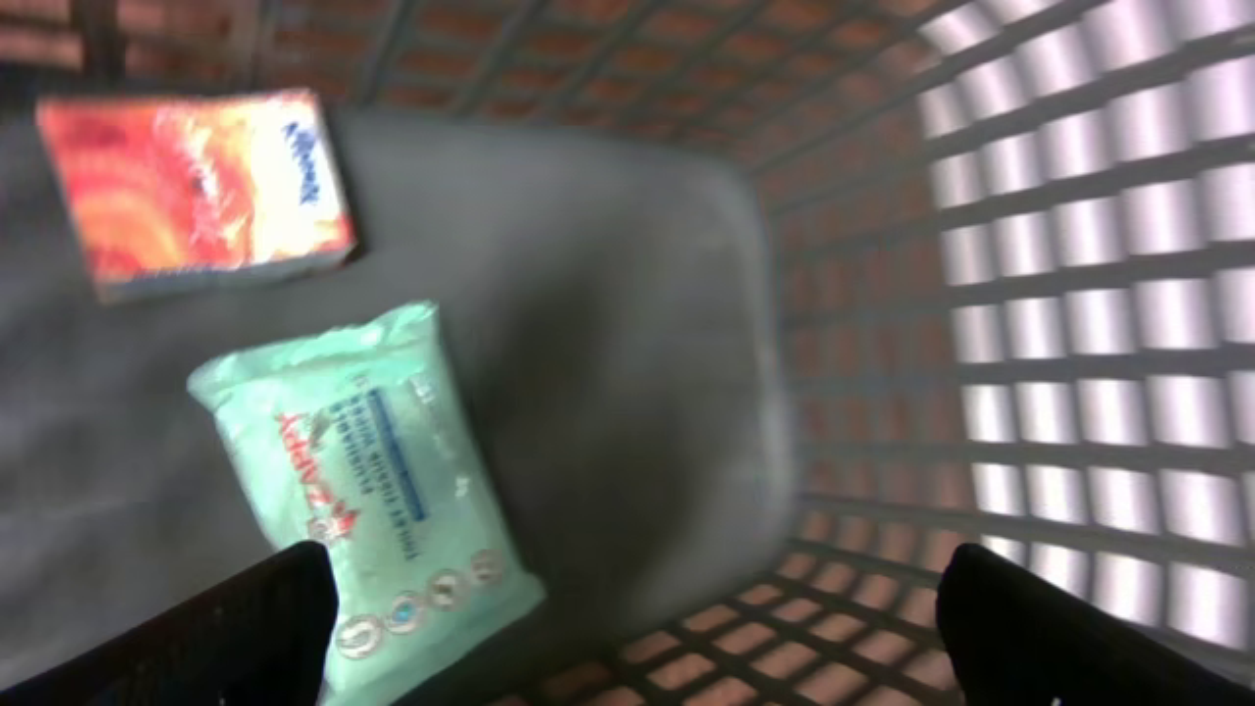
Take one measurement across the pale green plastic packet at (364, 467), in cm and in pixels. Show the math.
True size ≈ 12.5 cm
Edge pixels: (307, 337), (451, 662)
Size in pixels = √((451 − 307)² + (662 − 337)²) = 355 px
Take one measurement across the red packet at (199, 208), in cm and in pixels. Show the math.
True size ≈ 5.6 cm
Edge pixels: (185, 98), (209, 283)
Size in pixels = √((209 − 185)² + (283 − 98)²) = 187 px
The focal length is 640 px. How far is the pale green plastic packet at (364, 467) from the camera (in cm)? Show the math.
Depth = focal length × true size / size in pixels = 640 × 12.5 / 355 = 22.5 cm
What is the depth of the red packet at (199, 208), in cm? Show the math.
Depth = focal length × true size / size in pixels = 640 × 5.6 / 187 = 19.2 cm
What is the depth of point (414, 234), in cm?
25.1
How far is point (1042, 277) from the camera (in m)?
0.257
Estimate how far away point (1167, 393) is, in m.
0.229
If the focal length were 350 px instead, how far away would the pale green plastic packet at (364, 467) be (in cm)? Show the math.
Depth = focal length × true size / size in pixels = 350 × 12.5 / 355 = 12.3 cm
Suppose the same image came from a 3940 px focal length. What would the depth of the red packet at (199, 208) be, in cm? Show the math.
Depth = focal length × true size / size in pixels = 3940 × 5.6 / 187 = 118.0 cm
